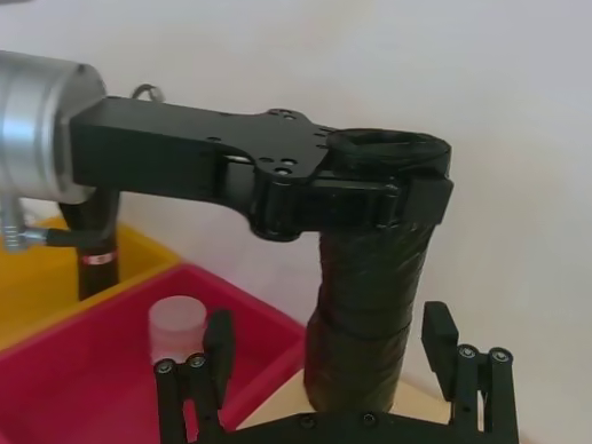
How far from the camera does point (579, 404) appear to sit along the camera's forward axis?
31.3 centimetres

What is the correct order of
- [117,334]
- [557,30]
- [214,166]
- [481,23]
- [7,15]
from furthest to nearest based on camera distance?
1. [7,15]
2. [117,334]
3. [481,23]
4. [557,30]
5. [214,166]

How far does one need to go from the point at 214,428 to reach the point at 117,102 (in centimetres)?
13.3

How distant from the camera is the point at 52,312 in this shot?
19.69 inches

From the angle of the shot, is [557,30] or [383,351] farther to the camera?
[557,30]

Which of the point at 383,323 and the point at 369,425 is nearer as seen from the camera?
the point at 369,425

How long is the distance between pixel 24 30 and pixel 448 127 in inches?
20.99

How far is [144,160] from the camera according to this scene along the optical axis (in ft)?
0.544

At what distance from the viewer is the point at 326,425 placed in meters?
0.110

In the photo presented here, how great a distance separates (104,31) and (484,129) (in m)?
0.403

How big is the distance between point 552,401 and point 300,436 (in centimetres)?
30.0

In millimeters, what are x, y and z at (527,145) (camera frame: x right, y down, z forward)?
(149, -49, 284)

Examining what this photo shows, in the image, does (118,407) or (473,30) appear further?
(118,407)

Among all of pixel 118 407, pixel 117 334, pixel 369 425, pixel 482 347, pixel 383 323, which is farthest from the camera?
pixel 117 334

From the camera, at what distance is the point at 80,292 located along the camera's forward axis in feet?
1.607

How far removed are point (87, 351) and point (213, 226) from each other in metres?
0.168

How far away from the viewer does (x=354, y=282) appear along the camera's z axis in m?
0.194

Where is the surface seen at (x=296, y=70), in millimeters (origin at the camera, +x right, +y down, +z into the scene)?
(0, -124, 366)

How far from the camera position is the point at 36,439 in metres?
0.369

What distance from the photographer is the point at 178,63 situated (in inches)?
17.22

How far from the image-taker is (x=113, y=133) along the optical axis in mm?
161

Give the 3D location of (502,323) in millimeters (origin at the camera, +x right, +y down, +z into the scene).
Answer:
(154, 76, 331)

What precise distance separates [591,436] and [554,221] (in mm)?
164
